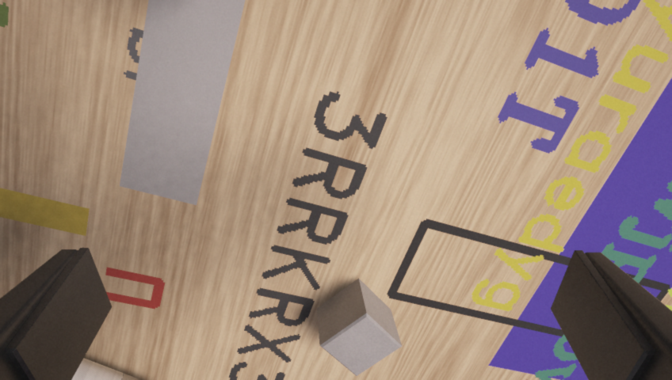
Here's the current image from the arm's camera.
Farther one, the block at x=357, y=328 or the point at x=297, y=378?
the point at x=297, y=378
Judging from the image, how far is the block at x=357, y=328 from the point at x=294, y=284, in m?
0.031 m
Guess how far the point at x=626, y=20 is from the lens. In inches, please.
5.4 in
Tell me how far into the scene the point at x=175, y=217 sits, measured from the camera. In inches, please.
6.0 in
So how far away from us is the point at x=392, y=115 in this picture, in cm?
14.3 cm
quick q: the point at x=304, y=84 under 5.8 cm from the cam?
no
